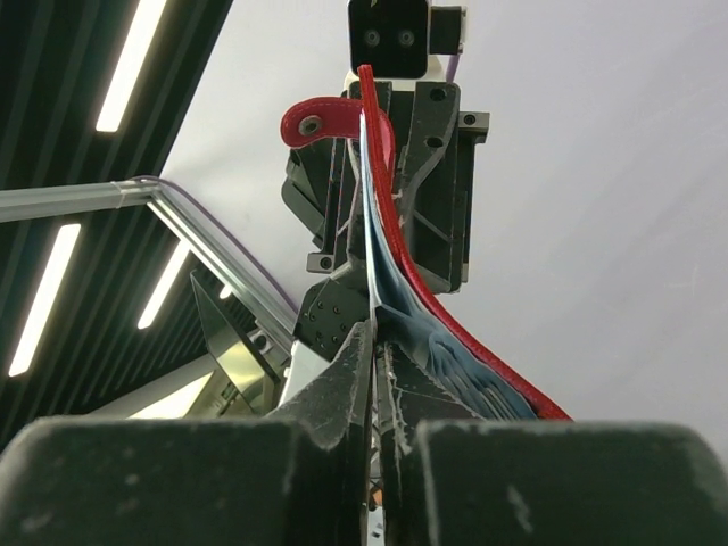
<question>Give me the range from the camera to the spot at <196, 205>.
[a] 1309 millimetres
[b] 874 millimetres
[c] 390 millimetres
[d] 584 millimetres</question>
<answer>[b] 874 millimetres</answer>
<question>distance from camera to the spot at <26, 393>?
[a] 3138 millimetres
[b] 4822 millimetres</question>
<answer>[a] 3138 millimetres</answer>
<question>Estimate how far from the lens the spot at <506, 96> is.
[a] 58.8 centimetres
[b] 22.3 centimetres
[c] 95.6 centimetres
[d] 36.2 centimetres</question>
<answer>[a] 58.8 centimetres</answer>
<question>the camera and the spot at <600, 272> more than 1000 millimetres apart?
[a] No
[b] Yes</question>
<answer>[a] No</answer>
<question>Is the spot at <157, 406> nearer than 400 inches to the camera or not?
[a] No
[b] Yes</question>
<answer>[b] Yes</answer>
